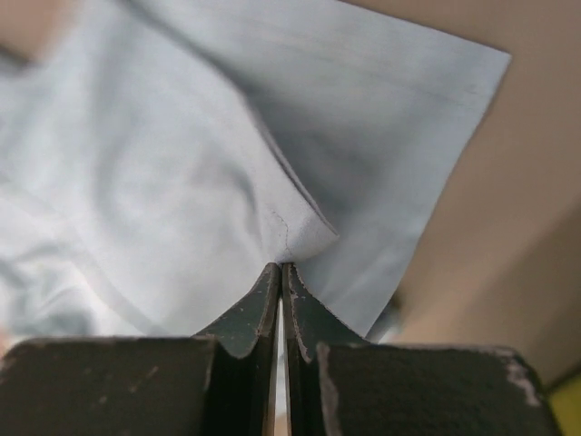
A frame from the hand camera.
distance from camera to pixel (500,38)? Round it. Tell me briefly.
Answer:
The distance between the lens and pixel (500,38) is 16 cm.
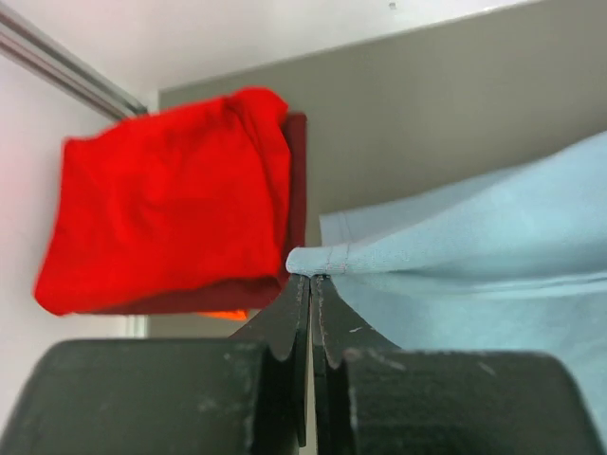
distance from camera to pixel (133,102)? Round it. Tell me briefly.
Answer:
The distance between the lens and pixel (133,102) is 47 cm.
